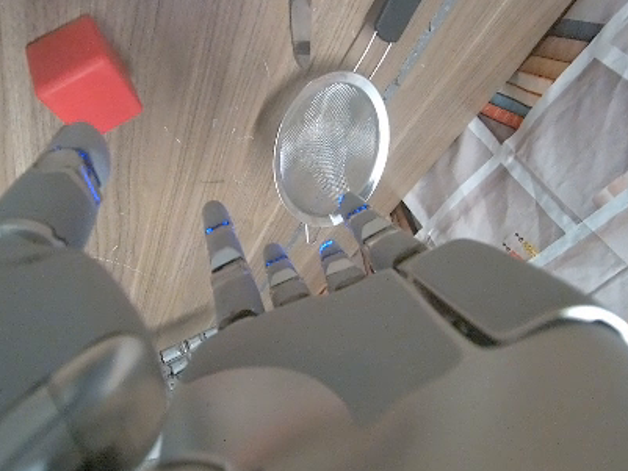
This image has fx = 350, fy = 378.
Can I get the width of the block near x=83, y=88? 4.4 centimetres
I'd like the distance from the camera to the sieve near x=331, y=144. 36.3 centimetres
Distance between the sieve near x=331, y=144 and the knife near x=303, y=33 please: 10.9 centimetres
